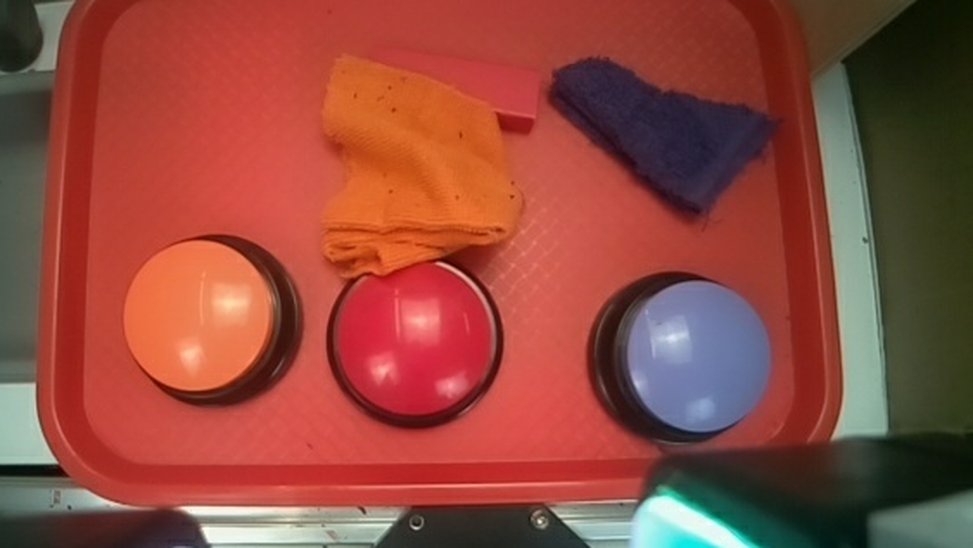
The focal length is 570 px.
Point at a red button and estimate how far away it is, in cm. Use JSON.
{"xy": [417, 343], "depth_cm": 25.9}
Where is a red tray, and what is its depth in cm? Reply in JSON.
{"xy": [95, 177], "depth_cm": 30.3}
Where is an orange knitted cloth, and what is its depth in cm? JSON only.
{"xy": [417, 165], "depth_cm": 26.0}
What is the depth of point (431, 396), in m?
0.266
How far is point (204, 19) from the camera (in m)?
0.312
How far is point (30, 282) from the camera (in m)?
0.301
